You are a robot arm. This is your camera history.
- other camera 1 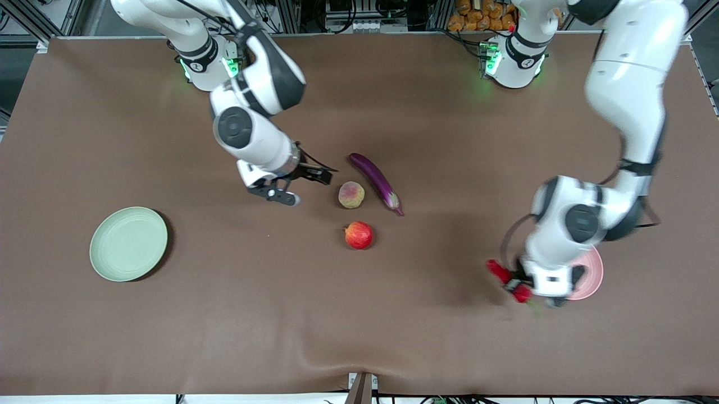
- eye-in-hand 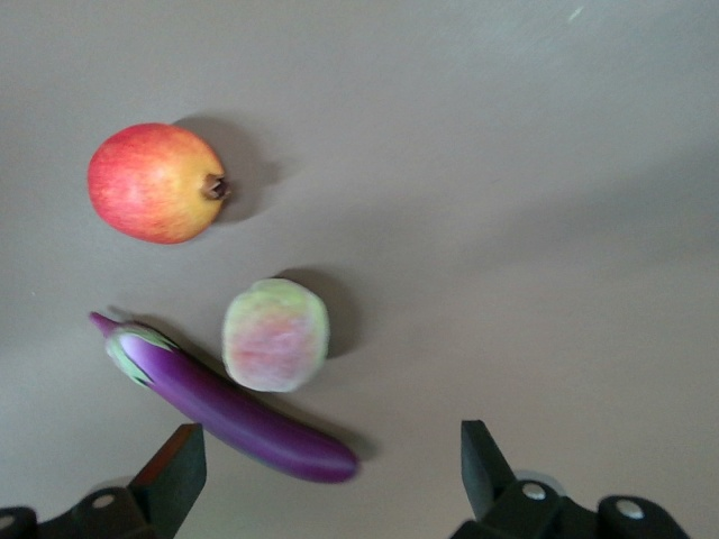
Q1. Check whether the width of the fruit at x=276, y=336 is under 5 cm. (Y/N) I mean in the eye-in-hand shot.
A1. N

